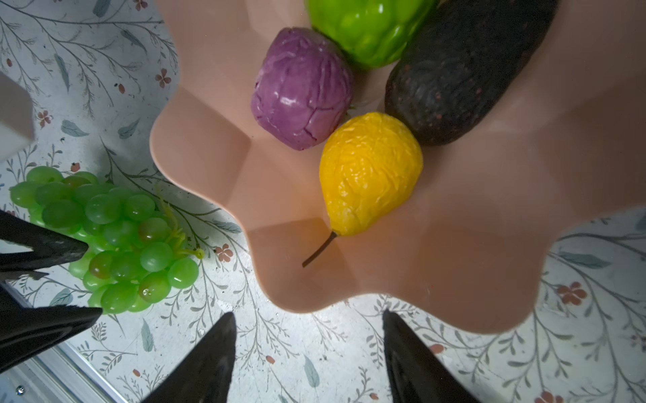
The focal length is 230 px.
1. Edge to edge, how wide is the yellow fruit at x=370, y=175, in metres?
0.052m
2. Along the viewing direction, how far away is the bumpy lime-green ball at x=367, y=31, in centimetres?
10.5cm
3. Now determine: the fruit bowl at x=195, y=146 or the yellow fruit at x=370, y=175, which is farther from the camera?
the fruit bowl
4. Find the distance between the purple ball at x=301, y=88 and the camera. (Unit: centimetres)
10.5cm
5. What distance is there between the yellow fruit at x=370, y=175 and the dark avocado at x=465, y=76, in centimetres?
5.7cm
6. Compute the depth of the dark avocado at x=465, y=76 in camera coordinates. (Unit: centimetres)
9.9cm
